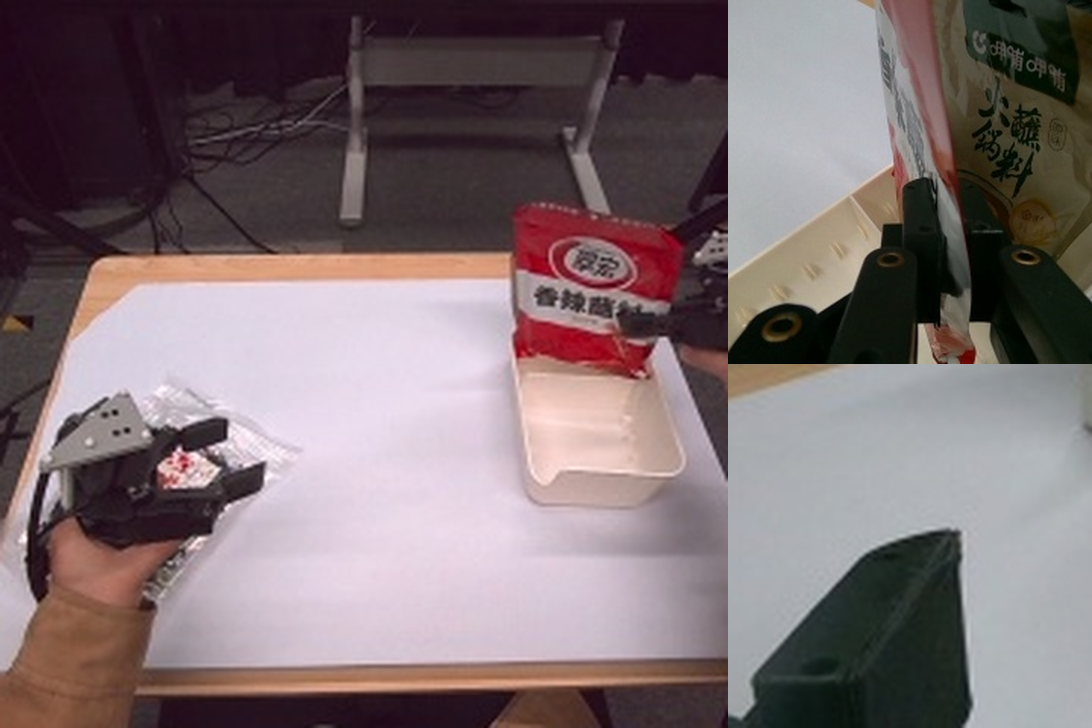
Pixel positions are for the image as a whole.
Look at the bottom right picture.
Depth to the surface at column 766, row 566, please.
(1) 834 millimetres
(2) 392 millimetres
2
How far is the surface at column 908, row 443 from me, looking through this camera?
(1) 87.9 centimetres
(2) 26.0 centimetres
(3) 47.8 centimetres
3
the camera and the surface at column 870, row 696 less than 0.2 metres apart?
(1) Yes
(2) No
1
